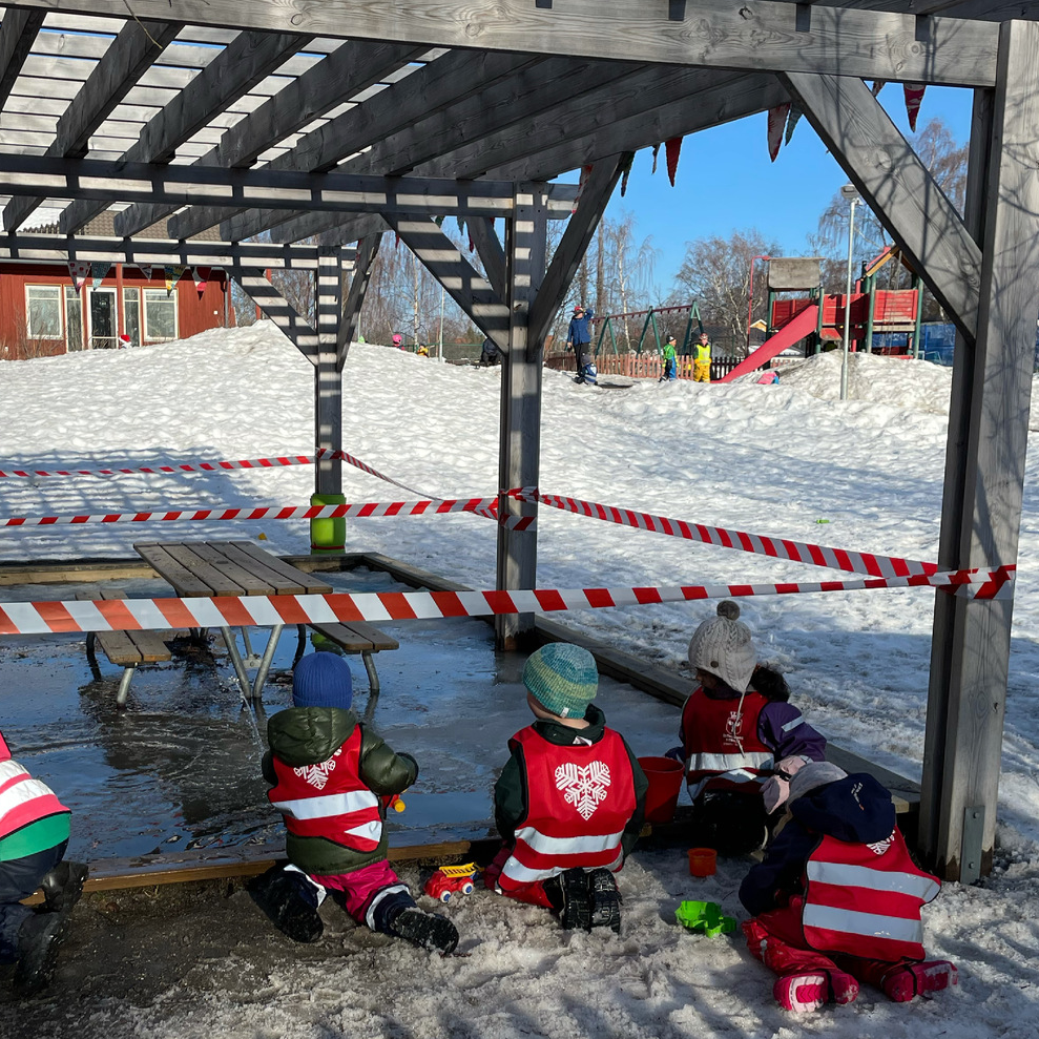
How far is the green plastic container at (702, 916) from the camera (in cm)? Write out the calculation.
Edge pixels: (676, 908), (736, 927)
Real span ≈ 21.2 cm
Span in the image = √((736 − 676)² + (927 − 908)²) = 63 px
Focal length ≈ 1180 px
Depth = focal length × real span / span in the image = 1180 × 21.2 / 63 = 397.1 cm
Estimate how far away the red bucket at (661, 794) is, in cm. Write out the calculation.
Edge pixels: (658, 756), (664, 823)
Real span ≈ 26.8 cm
Span in the image = √((664 − 658)² + (823 − 756)²) = 67 px
Depth = focal length × real span / span in the image = 1180 × 26.8 / 67 = 472.0 cm
